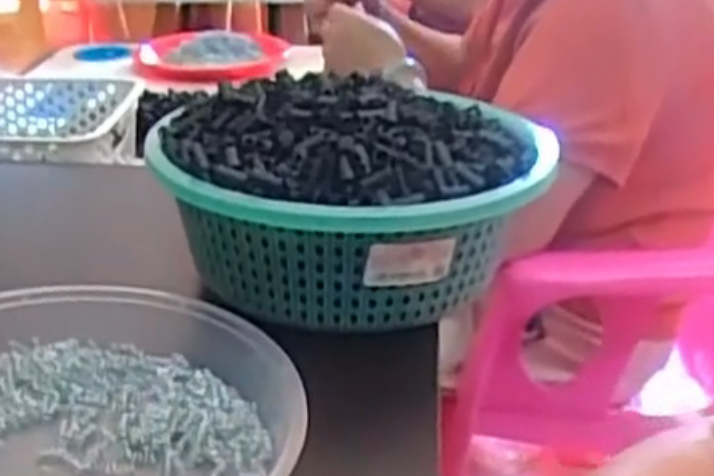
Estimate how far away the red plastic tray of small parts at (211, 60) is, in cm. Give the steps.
Opposite edges: (133, 57), (285, 57)
Real size ≈ 22.4 cm
Size in the image = 285 - 133 = 152 px
Focal length ≈ 1020 px
Distance from the camera = focal length · real size / size in the image = 1020 · 22.4 / 152 = 150.3 cm
